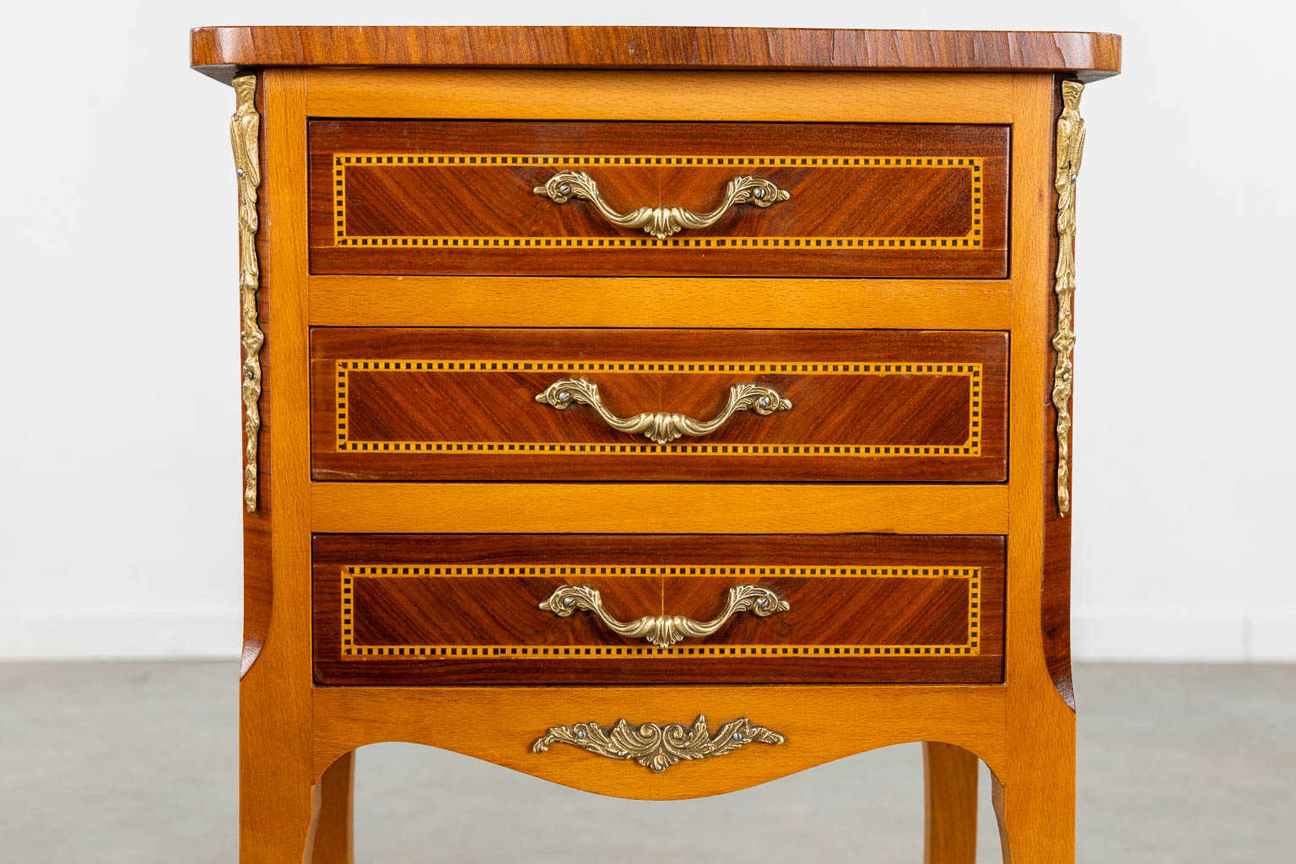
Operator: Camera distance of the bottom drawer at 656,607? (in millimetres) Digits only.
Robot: 935
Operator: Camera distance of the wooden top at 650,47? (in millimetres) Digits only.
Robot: 898
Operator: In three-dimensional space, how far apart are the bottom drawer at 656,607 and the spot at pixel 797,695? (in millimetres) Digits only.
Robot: 78
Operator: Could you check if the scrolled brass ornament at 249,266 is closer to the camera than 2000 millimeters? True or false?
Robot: True
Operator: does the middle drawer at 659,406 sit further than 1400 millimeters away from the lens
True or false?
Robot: False
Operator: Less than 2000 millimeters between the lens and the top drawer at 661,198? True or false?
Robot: True
